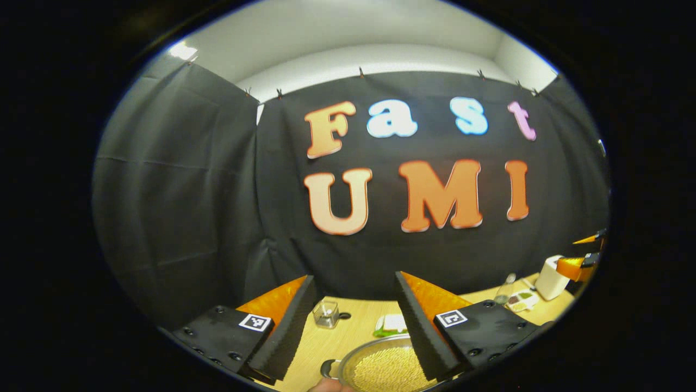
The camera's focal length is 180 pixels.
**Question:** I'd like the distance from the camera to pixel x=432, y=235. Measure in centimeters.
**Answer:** Approximately 56.9 cm.

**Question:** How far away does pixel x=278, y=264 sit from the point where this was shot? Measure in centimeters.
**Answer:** Approximately 78.7 cm.

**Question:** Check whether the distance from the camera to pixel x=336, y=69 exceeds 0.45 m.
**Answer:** Yep.

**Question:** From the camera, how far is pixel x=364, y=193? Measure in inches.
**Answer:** Approximately 25.4 in.

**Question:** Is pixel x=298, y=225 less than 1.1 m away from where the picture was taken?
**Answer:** Yep.

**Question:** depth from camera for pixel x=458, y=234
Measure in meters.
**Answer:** Approximately 0.538 m.

